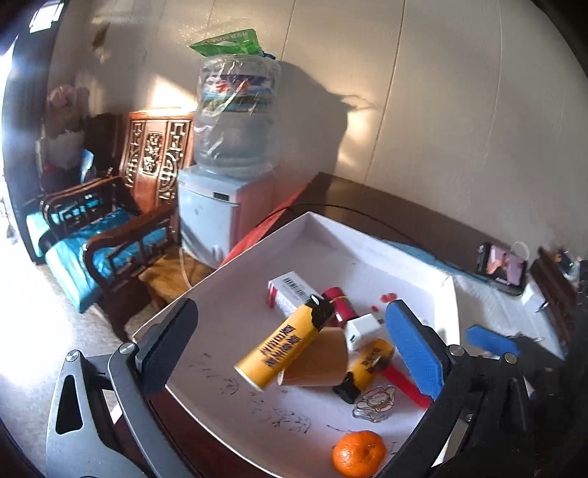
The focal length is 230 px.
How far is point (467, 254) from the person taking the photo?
1.443ft

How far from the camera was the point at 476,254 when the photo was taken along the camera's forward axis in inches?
17.82

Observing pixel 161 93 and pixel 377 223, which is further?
pixel 161 93

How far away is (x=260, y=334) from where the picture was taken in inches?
7.82

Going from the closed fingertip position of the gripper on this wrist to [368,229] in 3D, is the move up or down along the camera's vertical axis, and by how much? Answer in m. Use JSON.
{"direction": "up", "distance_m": 0.058}

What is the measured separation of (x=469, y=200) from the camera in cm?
62.7

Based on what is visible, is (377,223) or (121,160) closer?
(377,223)

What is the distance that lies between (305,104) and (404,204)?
469 mm

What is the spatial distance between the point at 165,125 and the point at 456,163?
1184 millimetres

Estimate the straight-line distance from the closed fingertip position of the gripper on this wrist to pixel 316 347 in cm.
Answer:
4.6

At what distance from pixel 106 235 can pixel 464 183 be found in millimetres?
1167

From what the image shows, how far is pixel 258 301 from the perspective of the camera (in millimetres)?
233

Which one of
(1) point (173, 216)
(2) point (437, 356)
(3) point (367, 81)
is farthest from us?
(1) point (173, 216)

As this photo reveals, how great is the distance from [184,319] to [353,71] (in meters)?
0.81

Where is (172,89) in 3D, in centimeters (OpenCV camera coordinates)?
(-56.2, -72.1, 78.6)

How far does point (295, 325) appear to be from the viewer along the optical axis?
143 millimetres

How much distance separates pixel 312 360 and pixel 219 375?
3.11 inches

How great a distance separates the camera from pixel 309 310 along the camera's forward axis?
0.492 ft

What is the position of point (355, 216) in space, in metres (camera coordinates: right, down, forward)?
(0.138, -0.054, 0.468)

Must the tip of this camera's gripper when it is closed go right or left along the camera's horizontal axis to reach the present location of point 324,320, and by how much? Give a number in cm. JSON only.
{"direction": "right", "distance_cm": 2.4}

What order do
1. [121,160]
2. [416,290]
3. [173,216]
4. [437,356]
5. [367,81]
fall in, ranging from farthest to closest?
[121,160]
[173,216]
[367,81]
[416,290]
[437,356]

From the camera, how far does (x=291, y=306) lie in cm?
19.8

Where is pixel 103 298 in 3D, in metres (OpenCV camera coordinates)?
(-0.649, 0.195, 0.563)

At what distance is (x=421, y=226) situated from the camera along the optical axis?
1.691ft

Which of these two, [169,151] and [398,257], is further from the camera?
[169,151]

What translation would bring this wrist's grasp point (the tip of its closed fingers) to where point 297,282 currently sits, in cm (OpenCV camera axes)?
(0.6, 0.6, 9.3)

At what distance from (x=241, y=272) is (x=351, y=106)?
2.210 ft
